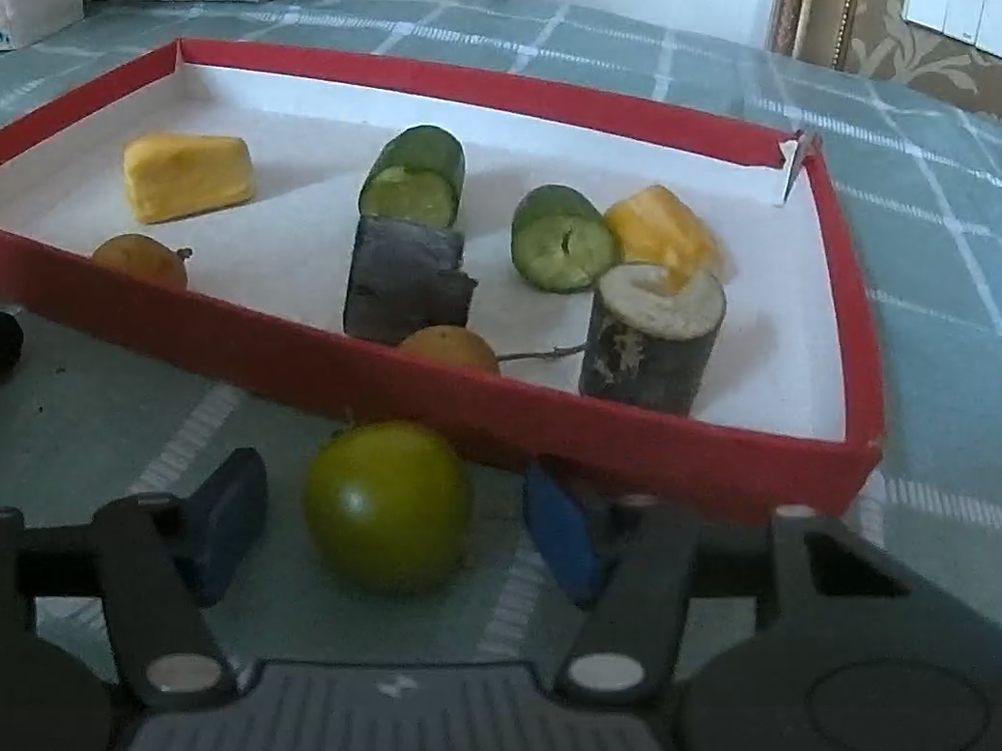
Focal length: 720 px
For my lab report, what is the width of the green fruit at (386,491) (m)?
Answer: roughly 0.033 metres
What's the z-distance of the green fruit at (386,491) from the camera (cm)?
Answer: roughly 13.3 centimetres
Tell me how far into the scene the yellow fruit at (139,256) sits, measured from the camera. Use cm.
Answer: roughly 19.8 centimetres
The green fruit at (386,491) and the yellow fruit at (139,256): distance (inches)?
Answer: roughly 4.2 inches
